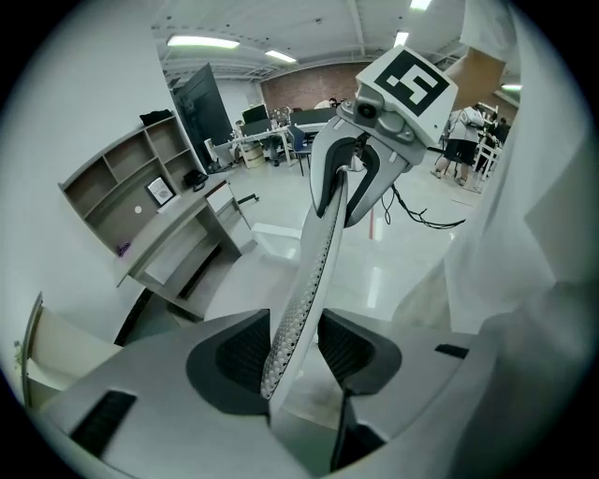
farther of the spot at (296, 312) and the spot at (426, 253) - The spot at (426, 253).
depth reading for the spot at (305, 297) - 3.6 inches.
straight-line distance the spot at (305, 297) to the spot at (280, 181) - 99.8 inches.
the spot at (298, 173) range from camera - 96.3 inches.
the spot at (280, 181) camera range - 93.2 inches.
dist the spot at (298, 173) to the spot at (426, 253) - 89.6 inches.
deeper of the spot at (399, 130) and the spot at (246, 215) - The spot at (246, 215).
dist the spot at (296, 312) to the spot at (399, 130) - 7.1 inches.
